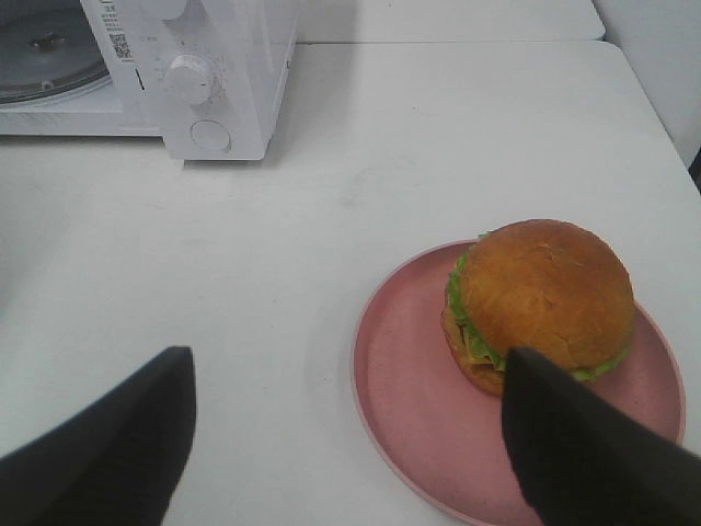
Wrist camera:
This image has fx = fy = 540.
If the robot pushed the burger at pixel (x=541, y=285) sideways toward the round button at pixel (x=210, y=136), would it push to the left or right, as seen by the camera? Left.
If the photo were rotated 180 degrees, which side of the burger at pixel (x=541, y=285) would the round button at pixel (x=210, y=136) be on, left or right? Right.
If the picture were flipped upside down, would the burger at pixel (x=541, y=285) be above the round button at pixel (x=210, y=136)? Yes.
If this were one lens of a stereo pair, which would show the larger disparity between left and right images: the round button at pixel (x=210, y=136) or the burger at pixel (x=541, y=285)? The burger.
